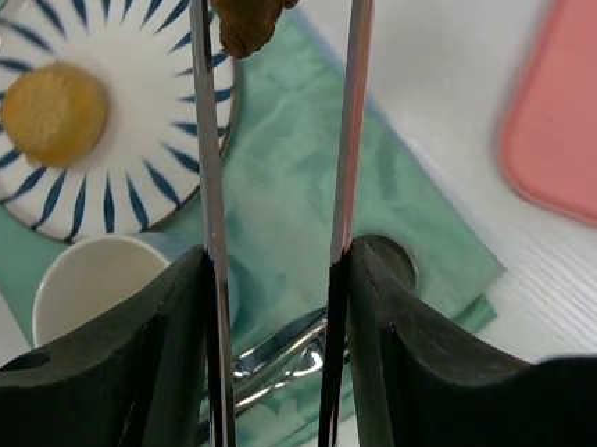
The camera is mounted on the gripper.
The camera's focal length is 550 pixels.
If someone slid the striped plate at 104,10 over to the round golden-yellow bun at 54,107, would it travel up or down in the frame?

down

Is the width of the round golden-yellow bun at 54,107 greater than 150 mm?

No.

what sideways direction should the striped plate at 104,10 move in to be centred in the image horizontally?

right

